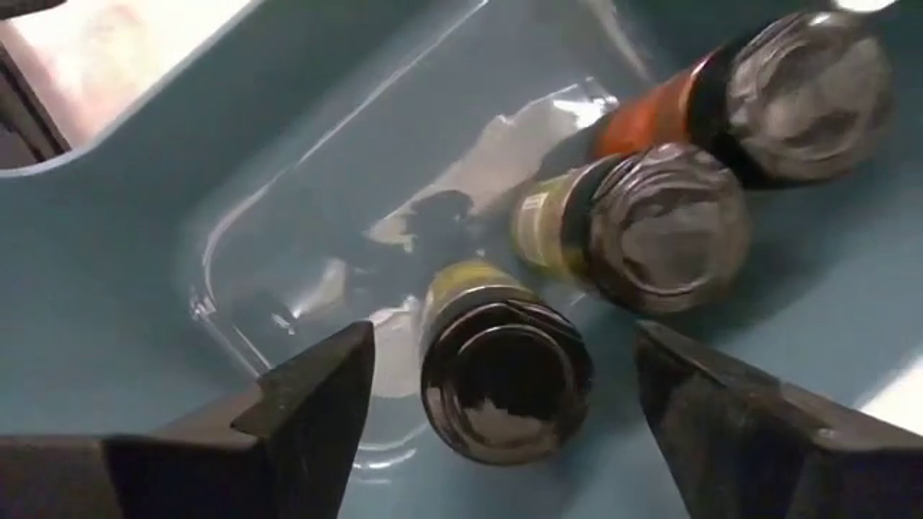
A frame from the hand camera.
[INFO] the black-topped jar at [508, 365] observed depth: 4 inches.
